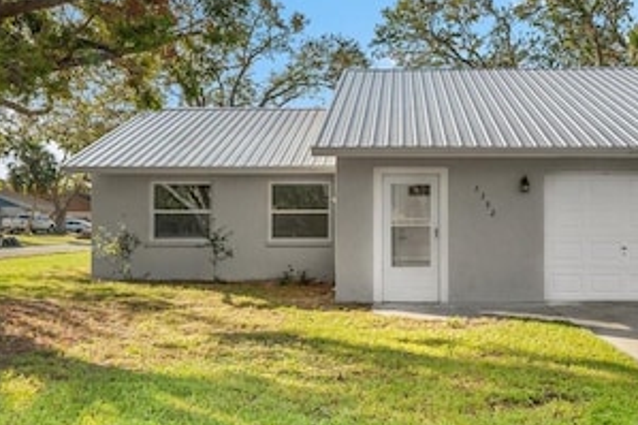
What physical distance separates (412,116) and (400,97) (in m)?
1.65

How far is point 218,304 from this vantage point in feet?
33.7

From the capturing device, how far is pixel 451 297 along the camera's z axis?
955 centimetres

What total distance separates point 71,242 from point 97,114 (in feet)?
47.9

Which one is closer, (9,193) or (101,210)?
(101,210)

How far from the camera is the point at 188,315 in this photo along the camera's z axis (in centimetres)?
930

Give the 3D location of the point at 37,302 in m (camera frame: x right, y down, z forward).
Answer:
(-4.58, 1.50, 10.82)

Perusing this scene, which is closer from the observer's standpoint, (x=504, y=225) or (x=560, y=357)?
(x=560, y=357)

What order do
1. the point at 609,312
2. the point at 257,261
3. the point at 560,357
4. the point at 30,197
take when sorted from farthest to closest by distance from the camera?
the point at 30,197 → the point at 257,261 → the point at 609,312 → the point at 560,357

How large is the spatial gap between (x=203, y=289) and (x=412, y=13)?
652 inches

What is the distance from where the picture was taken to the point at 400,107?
37.4 feet

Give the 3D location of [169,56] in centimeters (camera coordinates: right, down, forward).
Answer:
(-233, -253, 1020)

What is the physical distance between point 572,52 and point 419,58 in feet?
20.6

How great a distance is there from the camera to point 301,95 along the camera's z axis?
3040 centimetres

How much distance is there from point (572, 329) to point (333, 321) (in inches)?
127

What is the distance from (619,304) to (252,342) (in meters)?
5.86

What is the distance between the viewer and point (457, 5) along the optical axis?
77.0 feet

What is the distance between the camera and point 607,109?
1055 cm

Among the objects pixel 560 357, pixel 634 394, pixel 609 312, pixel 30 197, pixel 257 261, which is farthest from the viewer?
pixel 30 197

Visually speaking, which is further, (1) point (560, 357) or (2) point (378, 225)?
(2) point (378, 225)

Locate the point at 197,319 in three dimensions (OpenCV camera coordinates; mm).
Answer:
(-1667, 1534, 8942)

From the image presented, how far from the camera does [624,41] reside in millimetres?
21734

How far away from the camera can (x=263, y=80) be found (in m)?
30.3
